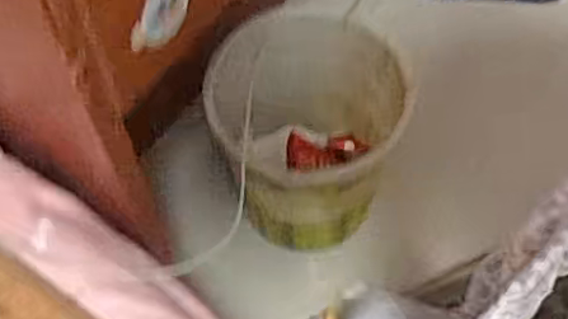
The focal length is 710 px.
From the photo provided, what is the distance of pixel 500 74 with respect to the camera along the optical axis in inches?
51.28

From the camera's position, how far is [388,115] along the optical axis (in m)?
0.997

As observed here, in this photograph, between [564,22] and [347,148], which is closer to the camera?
[347,148]

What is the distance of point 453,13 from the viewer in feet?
4.184

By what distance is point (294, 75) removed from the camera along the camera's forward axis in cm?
100.5

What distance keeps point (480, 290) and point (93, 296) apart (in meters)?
0.337

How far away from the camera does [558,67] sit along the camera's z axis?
1.293 m

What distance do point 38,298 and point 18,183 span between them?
11.6 centimetres

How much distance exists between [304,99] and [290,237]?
20.4 centimetres

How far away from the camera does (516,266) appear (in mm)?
508

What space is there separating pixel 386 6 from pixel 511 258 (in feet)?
2.755

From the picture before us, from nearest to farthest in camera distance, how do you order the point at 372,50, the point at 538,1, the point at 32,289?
the point at 32,289 < the point at 372,50 < the point at 538,1

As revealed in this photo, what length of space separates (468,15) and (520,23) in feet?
0.311

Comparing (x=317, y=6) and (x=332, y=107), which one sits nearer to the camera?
(x=332, y=107)

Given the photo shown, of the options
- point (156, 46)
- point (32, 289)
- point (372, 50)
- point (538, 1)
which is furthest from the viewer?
point (538, 1)

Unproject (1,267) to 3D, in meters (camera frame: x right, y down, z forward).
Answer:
(-0.217, 0.083, 0.538)

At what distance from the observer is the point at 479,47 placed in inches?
50.84

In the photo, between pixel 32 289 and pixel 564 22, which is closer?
pixel 32 289

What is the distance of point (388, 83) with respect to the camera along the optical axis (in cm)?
97.6

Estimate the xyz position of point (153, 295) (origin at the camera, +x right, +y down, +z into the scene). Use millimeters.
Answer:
(-102, 106, 552)

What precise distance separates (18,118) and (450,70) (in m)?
0.830

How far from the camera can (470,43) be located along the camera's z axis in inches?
50.84

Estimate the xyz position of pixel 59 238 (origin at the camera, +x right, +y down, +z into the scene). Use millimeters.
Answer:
(-179, 63, 558)
